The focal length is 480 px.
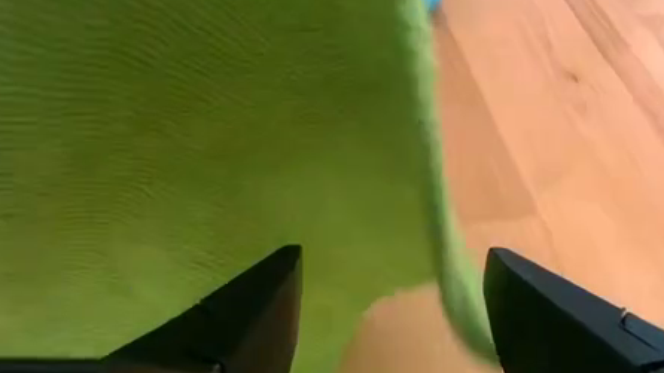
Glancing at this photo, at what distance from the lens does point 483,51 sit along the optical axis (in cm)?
29.1

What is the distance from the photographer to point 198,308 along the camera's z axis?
0.245ft

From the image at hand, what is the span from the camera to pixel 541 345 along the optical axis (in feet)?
0.252

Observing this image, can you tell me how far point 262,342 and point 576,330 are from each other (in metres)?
0.047

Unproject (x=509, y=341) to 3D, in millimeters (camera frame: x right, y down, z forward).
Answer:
(33, 29, 88)

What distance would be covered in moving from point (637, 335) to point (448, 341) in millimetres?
136

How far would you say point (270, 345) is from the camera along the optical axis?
0.081 meters

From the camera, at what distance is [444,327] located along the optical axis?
0.642 feet

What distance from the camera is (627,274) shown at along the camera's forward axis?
214 millimetres

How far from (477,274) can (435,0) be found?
0.182 metres

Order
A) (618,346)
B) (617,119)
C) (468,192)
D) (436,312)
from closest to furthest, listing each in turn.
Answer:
(618,346) → (436,312) → (468,192) → (617,119)

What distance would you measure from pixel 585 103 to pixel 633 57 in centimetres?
6.3

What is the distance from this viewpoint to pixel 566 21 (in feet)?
1.027

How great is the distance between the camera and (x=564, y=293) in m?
0.079

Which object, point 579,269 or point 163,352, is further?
point 579,269

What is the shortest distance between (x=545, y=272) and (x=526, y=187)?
16.0 centimetres

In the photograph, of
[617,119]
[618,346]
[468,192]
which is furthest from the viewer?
[617,119]

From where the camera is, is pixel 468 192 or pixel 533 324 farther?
pixel 468 192

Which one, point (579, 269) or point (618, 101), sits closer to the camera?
point (579, 269)

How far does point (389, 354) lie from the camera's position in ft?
0.619

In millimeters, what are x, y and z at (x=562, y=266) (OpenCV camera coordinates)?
(105, 37, 214)

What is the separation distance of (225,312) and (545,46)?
0.290 meters

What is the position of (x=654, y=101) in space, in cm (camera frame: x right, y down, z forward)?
(19.3, -5.1, 27.9)
